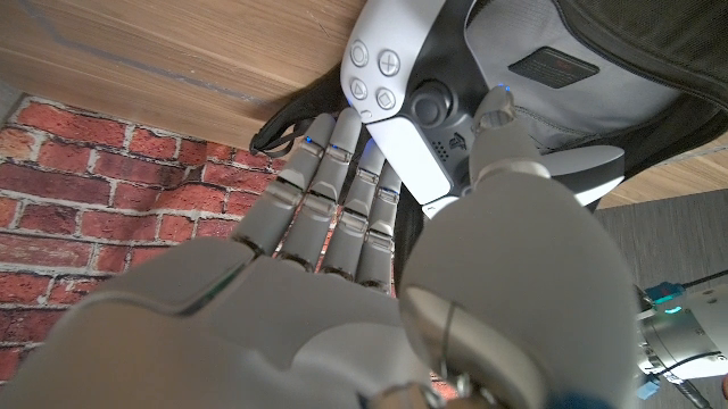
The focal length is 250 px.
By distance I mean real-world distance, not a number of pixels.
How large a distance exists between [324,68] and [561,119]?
314 mm

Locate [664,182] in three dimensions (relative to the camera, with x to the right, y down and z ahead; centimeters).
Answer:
(62.6, -6.0, 53.4)

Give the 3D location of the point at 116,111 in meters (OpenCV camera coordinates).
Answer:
(-0.581, -0.216, 0.583)

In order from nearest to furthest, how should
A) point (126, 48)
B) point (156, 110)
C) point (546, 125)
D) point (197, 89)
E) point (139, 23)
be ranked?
point (546, 125) < point (139, 23) < point (126, 48) < point (197, 89) < point (156, 110)

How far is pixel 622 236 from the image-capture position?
1.577 m

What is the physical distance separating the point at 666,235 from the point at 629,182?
4.757 ft

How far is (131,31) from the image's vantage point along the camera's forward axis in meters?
0.354

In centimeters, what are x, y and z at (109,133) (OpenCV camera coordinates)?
(-62.4, -17.8, 61.0)

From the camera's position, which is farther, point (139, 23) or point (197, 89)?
point (197, 89)

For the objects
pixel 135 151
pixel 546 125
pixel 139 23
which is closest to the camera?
pixel 546 125

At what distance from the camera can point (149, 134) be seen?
0.644 m

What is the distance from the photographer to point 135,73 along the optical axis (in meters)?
0.439

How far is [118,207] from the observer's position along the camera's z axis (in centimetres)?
61.3

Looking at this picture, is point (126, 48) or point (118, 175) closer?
point (126, 48)

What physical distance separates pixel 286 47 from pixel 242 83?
0.130 meters

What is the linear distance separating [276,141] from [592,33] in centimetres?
42.7

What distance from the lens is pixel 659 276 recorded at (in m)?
1.433

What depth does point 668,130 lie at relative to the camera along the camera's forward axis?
0.248 metres

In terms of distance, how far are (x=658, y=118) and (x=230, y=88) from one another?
0.582 meters

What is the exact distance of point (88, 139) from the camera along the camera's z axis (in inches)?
23.37

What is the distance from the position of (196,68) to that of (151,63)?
73 mm

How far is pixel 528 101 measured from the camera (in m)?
0.300

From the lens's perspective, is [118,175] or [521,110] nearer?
[521,110]
